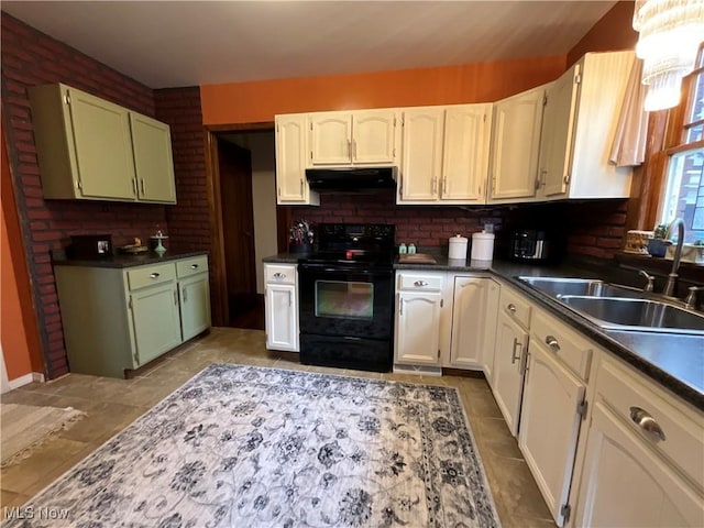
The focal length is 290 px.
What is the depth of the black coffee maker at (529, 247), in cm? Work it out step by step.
Endpoints: (509, 245), (550, 245)
True size ≈ 31.3 cm
Size in the image = 550 - 509 = 41 px
Distance = focal length * true size / size in the image = 290 * 31.3 / 41 = 221.4 cm
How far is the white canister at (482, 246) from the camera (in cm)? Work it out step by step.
Endpoints: (483, 230), (483, 261)
True size ≈ 25.5 cm
Size in the image = 261 - 230 = 31 px
Distance = focal length * true size / size in the image = 290 * 25.5 / 31 = 238.5 cm
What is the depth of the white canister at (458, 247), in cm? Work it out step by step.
Endpoints: (458, 234), (458, 260)
True size ≈ 22.5 cm
Size in the image = 260 - 234 = 26 px
Distance = focal length * true size / size in the image = 290 * 22.5 / 26 = 251.0 cm
